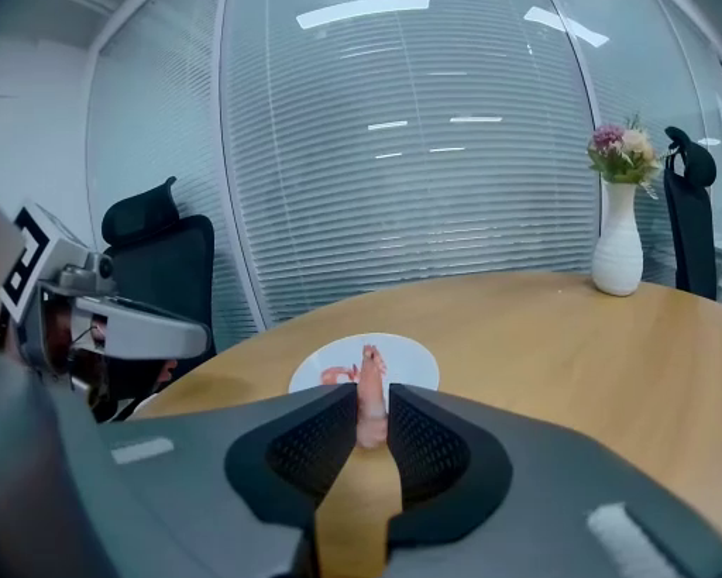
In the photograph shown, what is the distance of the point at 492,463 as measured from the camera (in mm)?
41

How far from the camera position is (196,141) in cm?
48.2

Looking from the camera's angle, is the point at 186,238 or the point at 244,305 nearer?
the point at 186,238

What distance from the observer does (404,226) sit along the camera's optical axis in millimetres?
504

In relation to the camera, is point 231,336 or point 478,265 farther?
point 231,336

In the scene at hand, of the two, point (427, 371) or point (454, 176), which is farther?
point (454, 176)

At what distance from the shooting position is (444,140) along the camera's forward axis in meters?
0.416

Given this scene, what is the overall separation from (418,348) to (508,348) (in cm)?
11.1

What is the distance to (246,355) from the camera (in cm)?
29.1

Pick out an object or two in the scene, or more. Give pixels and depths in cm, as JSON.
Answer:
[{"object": "plate", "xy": [405, 363], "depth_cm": 22.1}]

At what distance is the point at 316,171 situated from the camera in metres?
0.491

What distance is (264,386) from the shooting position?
225mm

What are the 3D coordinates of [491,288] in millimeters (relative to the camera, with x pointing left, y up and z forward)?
(-273, 0, 402)

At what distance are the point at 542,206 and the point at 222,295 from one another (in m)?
0.982

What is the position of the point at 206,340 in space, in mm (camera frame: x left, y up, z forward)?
(125, -42, 151)

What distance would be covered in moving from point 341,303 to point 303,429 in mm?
384

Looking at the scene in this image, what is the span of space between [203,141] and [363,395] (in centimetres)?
78.5

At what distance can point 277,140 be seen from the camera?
1.558 feet
